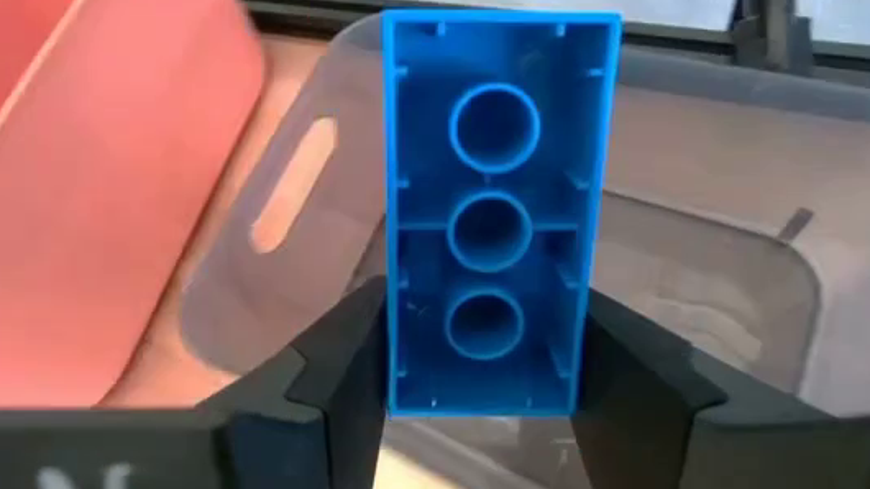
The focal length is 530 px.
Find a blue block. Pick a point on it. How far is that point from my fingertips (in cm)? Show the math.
Where the fingertips would meet: pixel (468, 306), depth ≈ 10.9 cm
Blue block: pixel (514, 204), depth ≈ 8.2 cm
Ahead = object depth - fingertip depth = 8.2 - 10.9 = -2.7 cm
Right of the fingertips ≈ 0.5 cm
Down from the fingertips ≈ -2.0 cm
Straight-line distance = sqrt(ahead^2 + right^2 + down^2) = sqrt((-2.7)^2 + 0.5^2 + (-2.0)^2) = 3.4 cm
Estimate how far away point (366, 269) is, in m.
0.25
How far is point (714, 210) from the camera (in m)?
0.19
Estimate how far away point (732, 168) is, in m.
0.19
